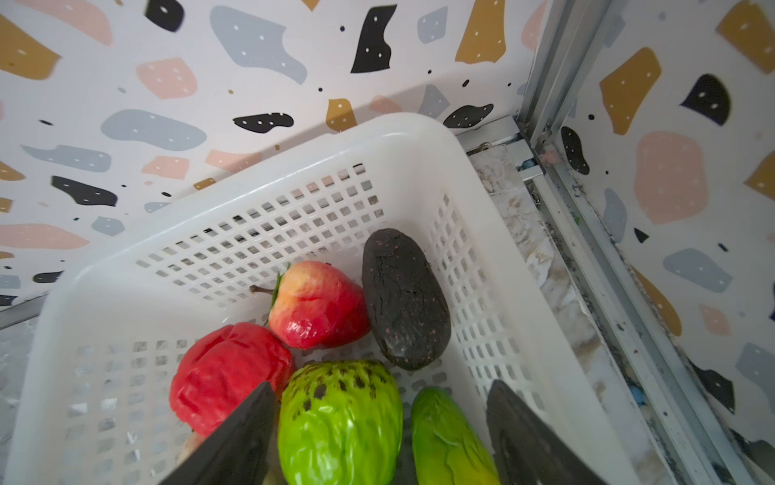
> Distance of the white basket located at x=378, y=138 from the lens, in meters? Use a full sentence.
In this image, the depth of the white basket located at x=378, y=138 is roughly 0.152 m.
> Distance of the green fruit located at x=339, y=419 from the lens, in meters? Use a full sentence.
In this image, the depth of the green fruit located at x=339, y=419 is roughly 0.135 m.
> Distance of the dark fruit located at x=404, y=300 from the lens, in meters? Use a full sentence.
In this image, the depth of the dark fruit located at x=404, y=300 is roughly 0.166 m.
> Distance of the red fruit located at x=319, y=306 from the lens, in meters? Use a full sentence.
In this image, the depth of the red fruit located at x=319, y=306 is roughly 0.184 m.
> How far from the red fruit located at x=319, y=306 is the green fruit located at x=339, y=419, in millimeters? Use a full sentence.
distance from the green fruit located at x=339, y=419 to the red fruit located at x=319, y=306 is roughly 68 mm
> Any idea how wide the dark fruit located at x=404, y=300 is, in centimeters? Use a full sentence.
From the image, the width of the dark fruit located at x=404, y=300 is estimated at 4.8 cm.
